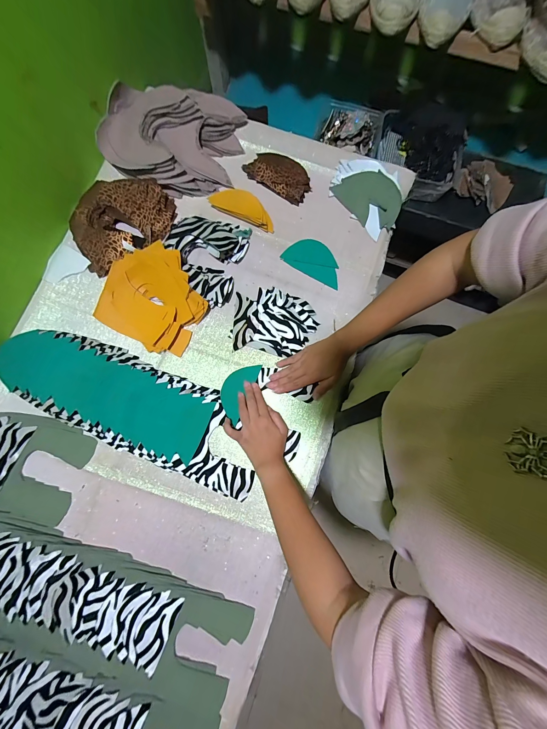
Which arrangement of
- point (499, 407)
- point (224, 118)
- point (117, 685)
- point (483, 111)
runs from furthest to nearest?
1. point (483, 111)
2. point (224, 118)
3. point (117, 685)
4. point (499, 407)

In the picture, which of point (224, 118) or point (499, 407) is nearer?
point (499, 407)

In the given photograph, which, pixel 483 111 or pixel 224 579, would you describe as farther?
pixel 483 111

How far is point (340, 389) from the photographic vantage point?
506mm

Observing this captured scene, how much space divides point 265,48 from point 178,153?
1.984 feet

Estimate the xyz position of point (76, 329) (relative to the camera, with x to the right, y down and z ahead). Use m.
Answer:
(-0.374, -0.066, 0.512)

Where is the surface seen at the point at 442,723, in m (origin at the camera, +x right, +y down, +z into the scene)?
(0.101, 0.214, 0.162)

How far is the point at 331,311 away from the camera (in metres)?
0.53

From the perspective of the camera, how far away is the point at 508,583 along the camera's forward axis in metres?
0.15

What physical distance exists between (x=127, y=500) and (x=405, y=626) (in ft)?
1.43

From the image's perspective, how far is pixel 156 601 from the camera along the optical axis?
42.8cm

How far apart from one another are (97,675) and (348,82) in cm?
150.7

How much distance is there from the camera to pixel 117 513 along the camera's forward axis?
458 mm

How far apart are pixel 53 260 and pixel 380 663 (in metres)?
0.73

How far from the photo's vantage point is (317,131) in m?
0.70

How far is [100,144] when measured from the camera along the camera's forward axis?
552 millimetres

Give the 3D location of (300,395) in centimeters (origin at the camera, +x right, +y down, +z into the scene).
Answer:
(5.0, 5.7, 49.6)

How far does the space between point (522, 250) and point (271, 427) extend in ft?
1.23

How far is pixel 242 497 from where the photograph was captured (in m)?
0.46

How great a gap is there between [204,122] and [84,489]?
28.65 inches

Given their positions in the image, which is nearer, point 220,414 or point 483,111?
point 220,414

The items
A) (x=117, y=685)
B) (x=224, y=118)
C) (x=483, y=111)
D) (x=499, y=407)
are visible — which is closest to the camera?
(x=499, y=407)

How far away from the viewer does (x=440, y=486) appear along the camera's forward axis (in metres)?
0.20
